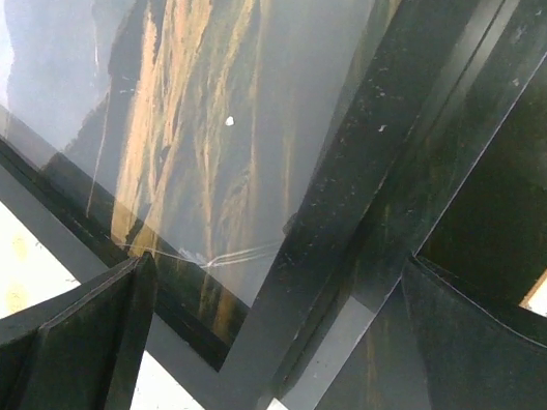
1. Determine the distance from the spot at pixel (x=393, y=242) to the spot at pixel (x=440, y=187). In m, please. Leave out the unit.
0.025
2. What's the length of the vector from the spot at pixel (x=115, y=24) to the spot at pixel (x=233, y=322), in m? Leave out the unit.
0.159
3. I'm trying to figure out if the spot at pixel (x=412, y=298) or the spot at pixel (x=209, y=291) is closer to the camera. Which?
spot at pixel (x=412, y=298)
